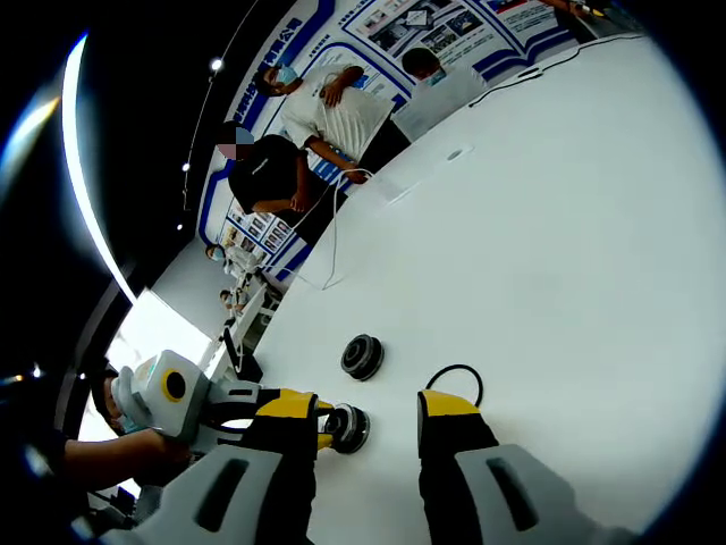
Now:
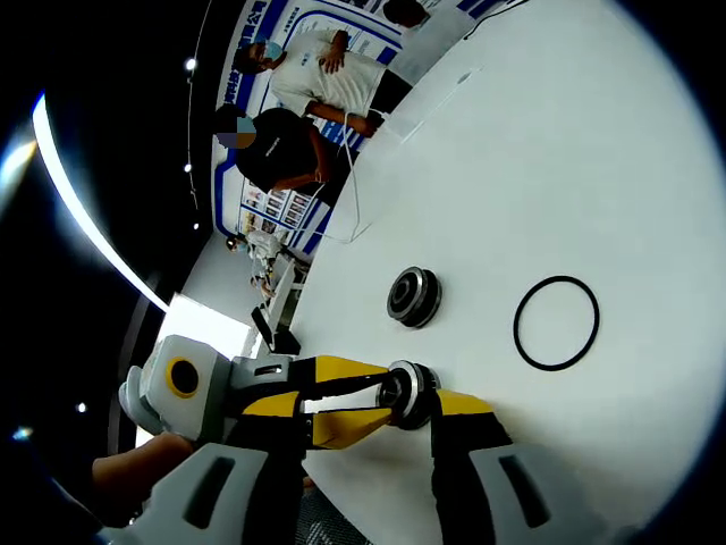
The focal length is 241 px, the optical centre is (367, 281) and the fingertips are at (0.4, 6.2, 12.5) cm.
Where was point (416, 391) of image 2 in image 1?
[350, 427]
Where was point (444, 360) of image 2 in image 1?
[376, 408]
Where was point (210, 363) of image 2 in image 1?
[194, 379]
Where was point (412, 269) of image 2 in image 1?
[363, 336]
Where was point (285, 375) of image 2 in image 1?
[254, 398]
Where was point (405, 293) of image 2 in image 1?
[355, 354]
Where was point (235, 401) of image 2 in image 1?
[210, 411]
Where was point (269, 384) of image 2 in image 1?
[241, 403]
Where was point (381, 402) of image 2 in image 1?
[325, 430]
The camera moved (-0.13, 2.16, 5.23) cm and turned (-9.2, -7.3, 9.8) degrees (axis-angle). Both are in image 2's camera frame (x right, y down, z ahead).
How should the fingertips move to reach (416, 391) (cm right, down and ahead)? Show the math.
In image 1: (350, 427)
Lens distortion: too large to triangulate
Estimated depth ~ 11.6 cm
Right of the camera ~ 2.6 cm
Down from the camera ~ 5.8 cm
From the fingertips = (right, down, depth) - fingertips = (2.6, 5.8, 11.6) - (0.4, 6.2, 12.5) = (2.2, -0.4, -0.9) cm
Between the fingers? maybe
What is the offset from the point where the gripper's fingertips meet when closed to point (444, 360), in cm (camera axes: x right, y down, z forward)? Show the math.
In image 1: (376, 408)
Lens distortion: too large to triangulate
Estimated depth ~ 13.2 cm
Right of the camera ~ 4.5 cm
Down from the camera ~ 4.7 cm
From the fingertips = (right, down, depth) - fingertips = (4.5, 4.7, 13.2) - (0.4, 6.2, 12.5) = (4.1, -1.5, 0.7) cm
Between the fingers? maybe
